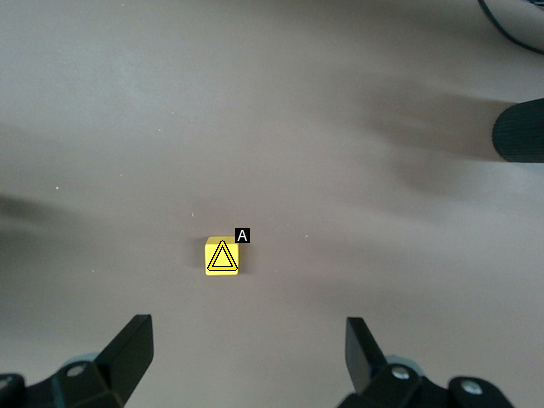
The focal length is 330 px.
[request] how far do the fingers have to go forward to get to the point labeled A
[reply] 34 centimetres.
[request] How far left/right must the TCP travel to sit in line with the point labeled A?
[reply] Left: 7 centimetres.
